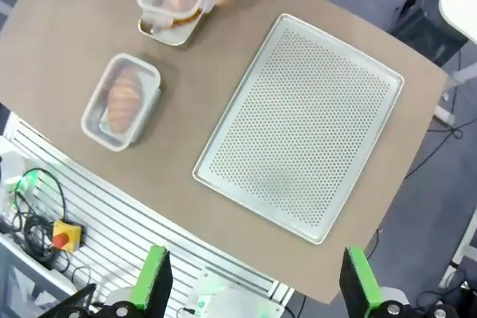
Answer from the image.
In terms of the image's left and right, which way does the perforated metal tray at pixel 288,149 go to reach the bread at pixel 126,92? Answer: Left
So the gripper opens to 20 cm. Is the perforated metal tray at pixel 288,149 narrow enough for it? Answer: No
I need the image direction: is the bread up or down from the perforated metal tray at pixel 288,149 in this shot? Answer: Up
